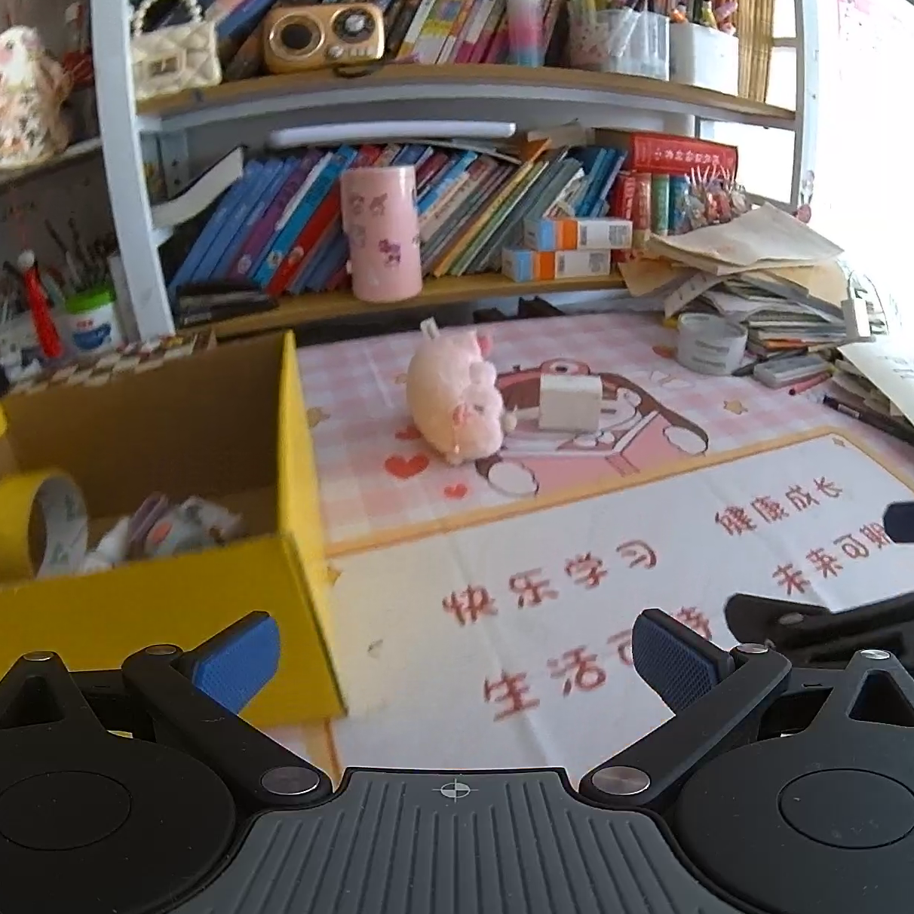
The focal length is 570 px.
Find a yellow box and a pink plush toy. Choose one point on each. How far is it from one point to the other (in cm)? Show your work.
Yellow box: pixel (214, 424), depth ≈ 35.6 cm
Pink plush toy: pixel (457, 406), depth ≈ 39.0 cm
Gap in the image plane ≈ 16.5 cm
Depth gap = 39.0 − 35.6 = 3.4 cm
Straight-line distance = √(gap in the image plane² + depth gap²) = √(16.5² + 3.4²) = 16.8 cm
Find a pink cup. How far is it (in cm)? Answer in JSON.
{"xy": [378, 195], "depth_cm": 56.1}
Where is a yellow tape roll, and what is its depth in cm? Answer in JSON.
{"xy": [9, 536], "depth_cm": 25.4}
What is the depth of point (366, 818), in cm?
5.2
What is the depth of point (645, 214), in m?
0.785
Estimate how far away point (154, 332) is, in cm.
56.8
